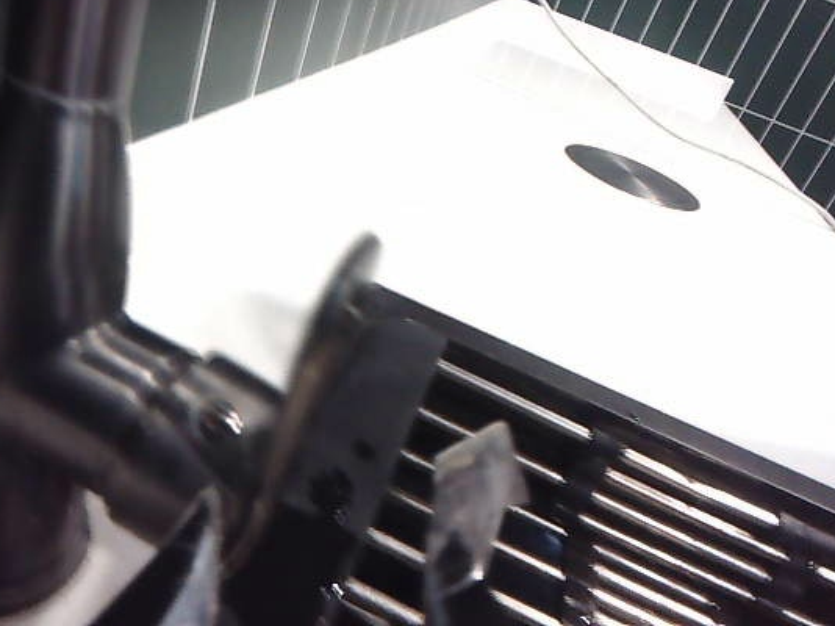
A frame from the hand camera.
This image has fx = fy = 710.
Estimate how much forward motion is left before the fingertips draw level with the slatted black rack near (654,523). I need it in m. 0.193m.
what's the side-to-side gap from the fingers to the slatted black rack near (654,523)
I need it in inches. Right 5.7in.
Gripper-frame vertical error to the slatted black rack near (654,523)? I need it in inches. Down 8.8in.
